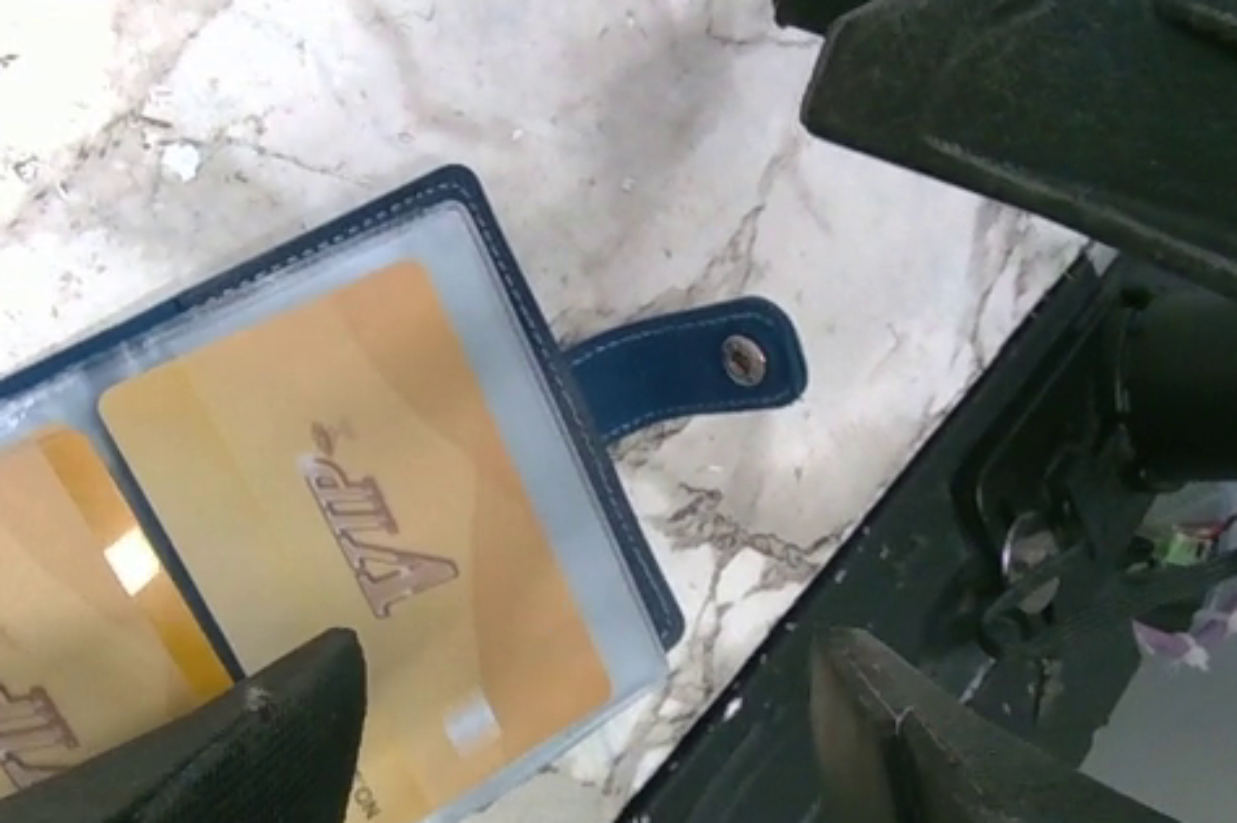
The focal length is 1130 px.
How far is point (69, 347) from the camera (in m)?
0.168
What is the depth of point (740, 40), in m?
0.259
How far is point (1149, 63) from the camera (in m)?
0.116
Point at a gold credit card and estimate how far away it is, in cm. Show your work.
Pixel: (311, 446)
Opposite edges: (255, 325), (482, 780)
Apparent span = sqrt((482 - 255)**2 + (780 - 325)**2) = 508 px
True span ~ 8.5 cm
Depth = focal length * true span / apparent span = 1130 * 8.5 / 508 = 18.9 cm
